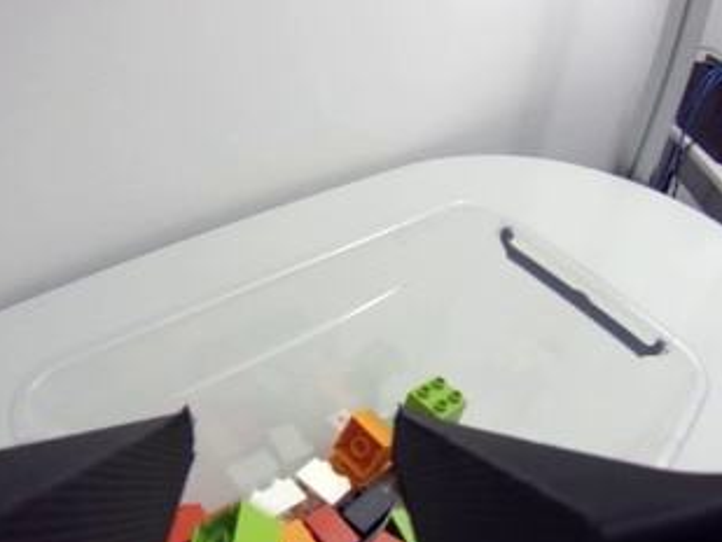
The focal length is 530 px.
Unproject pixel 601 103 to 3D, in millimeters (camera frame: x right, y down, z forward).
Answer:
(608, -412, 1181)

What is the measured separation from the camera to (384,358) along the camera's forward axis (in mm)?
328

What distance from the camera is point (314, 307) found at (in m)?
0.26

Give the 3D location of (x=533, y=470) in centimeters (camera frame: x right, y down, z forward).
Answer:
(2.3, 2.5, 6.2)

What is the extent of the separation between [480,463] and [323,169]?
1.992 feet

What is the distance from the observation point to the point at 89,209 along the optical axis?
451 mm

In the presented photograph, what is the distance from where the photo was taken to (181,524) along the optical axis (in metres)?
0.25

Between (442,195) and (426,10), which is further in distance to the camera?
(442,195)

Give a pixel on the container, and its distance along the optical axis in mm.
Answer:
(339, 314), 276 mm

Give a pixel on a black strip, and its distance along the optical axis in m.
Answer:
(578,295), 0.290 m

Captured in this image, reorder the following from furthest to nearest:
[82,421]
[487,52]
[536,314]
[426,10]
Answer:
[487,52] > [426,10] > [536,314] > [82,421]

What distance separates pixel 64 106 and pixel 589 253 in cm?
61.3

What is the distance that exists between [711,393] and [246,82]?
591mm

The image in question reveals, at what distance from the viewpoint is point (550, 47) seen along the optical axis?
2.904 ft

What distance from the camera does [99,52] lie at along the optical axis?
1.232 feet

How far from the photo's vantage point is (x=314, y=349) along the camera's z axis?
275 mm

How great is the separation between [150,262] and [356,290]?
30.6cm

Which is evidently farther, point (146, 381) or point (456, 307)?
point (456, 307)

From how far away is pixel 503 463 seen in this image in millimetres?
66
